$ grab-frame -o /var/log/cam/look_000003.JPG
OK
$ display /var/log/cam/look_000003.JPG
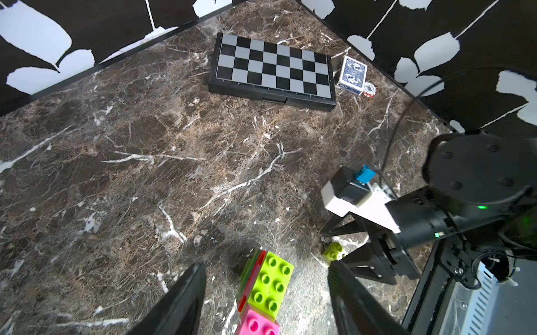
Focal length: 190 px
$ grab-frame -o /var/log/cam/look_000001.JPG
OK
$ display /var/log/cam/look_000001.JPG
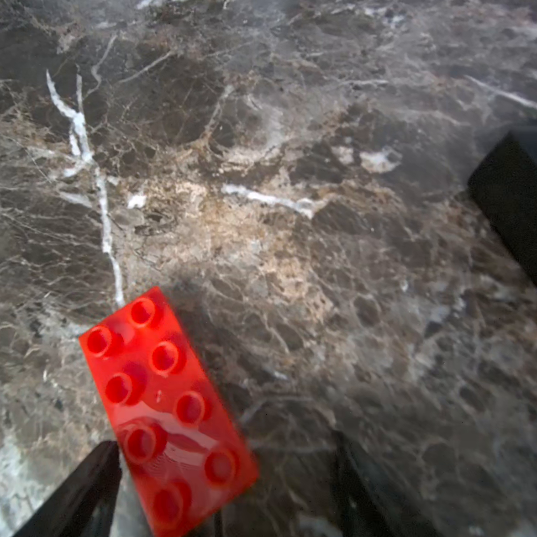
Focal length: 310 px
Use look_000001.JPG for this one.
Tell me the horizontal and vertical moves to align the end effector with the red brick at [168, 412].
17 mm to the left, then 14 mm up
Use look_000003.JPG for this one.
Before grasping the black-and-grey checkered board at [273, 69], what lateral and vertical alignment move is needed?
23 mm to the right, then 72 mm up
